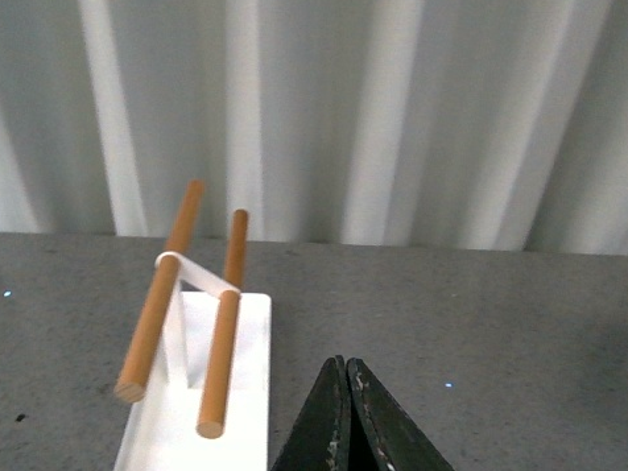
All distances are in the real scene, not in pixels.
How much is the distance from the spot at (32, 211) to the spot at (352, 343)? Answer: 16.3 inches
Locate the desktop and estimate the distance from the camera (inches). Answer: (553, 380), 19.1 inches
What's the camera depth reading for the rack at (198, 459)? Answer: 14.7 inches
